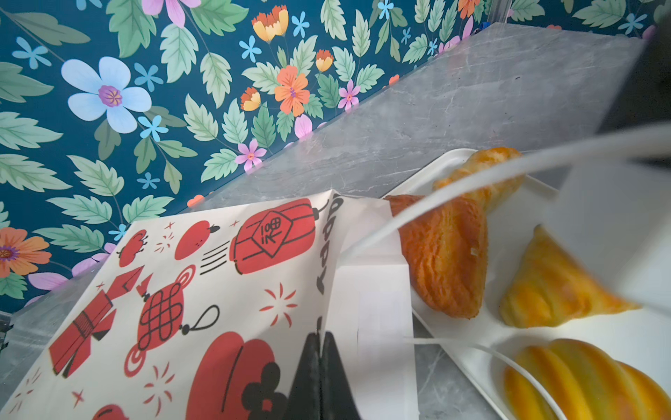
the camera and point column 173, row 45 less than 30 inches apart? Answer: yes
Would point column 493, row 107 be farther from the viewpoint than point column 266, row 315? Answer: yes
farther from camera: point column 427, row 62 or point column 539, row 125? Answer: point column 427, row 62
